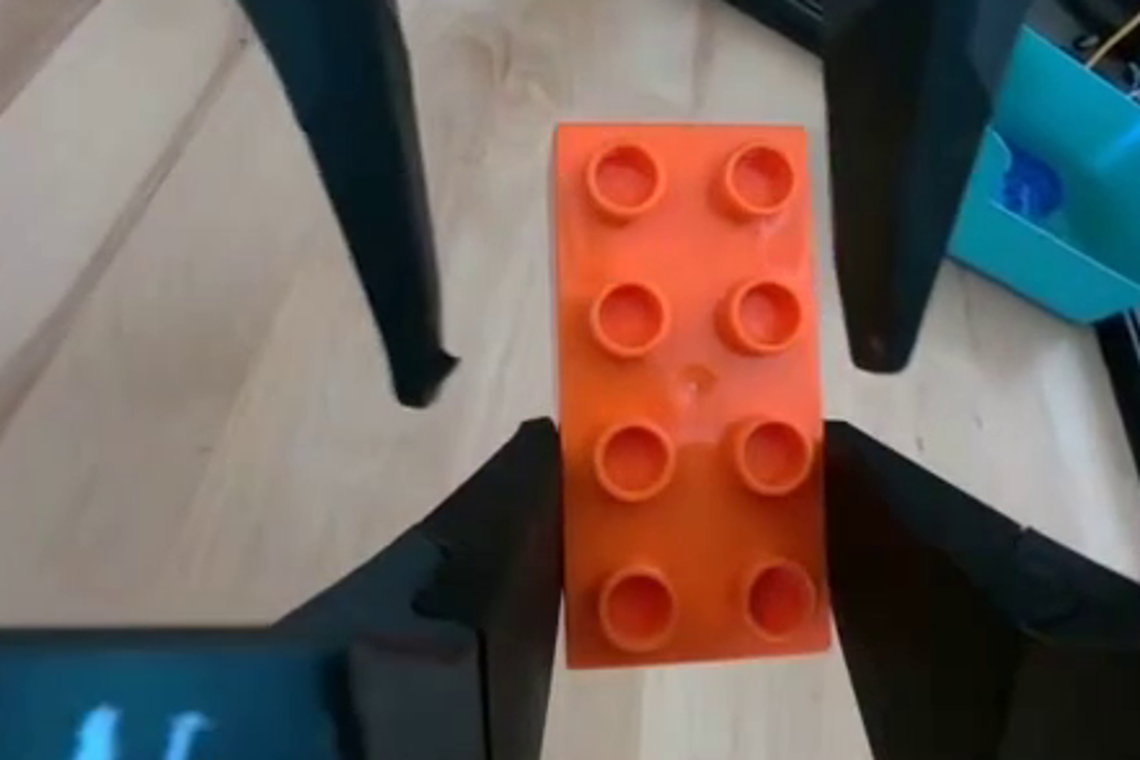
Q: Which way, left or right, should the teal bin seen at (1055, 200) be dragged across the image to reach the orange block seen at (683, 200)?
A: left
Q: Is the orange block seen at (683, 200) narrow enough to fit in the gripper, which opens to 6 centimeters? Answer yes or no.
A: yes
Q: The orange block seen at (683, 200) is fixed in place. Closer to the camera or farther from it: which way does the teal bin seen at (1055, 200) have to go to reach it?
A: closer
